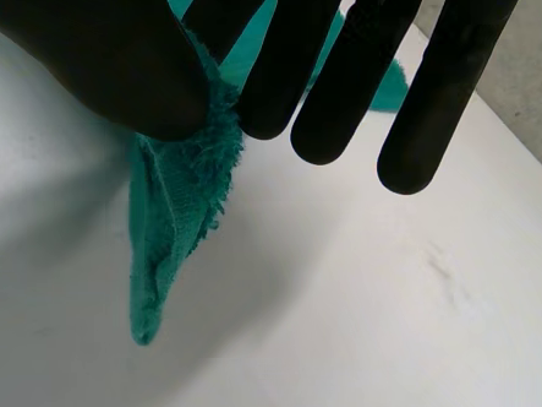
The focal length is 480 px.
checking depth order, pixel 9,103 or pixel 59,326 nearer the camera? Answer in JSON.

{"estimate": "pixel 59,326"}

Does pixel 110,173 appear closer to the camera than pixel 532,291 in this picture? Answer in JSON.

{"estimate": true}

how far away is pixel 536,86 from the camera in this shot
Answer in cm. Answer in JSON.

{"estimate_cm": 57.4}

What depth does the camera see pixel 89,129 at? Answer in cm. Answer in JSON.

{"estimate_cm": 18.7}

